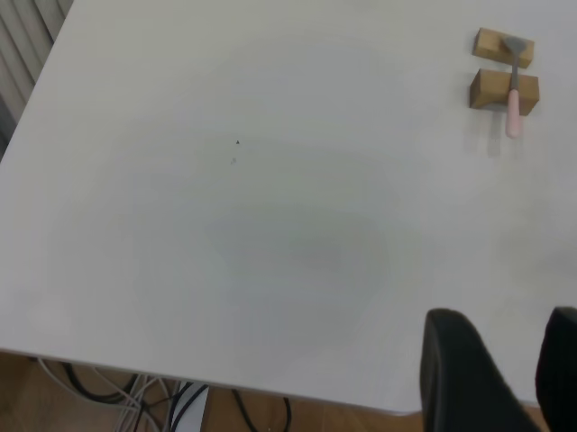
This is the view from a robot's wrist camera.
Input: What's the 3D distance the spoon at (x=513, y=101) to point (x=444, y=278)? (Unit: cm)
Output: about 19.6 cm
Input: Taking depth into account, what's the distance between point (x=192, y=191) and point (x=238, y=210)? (Unit: cm)
Output: about 4.9 cm
Input: For the spoon at (x=513, y=101) and point (x=247, y=331), how much farther from the camera is the first? (Unit: cm)
Output: about 7.7 cm
Input: how about point (x=444, y=278), is it farther than 20 cm from the camera
Output: yep
Input: Checking: how far is point (x=159, y=206) from my camera right now? (Unit: cm)
Output: about 52.3 cm
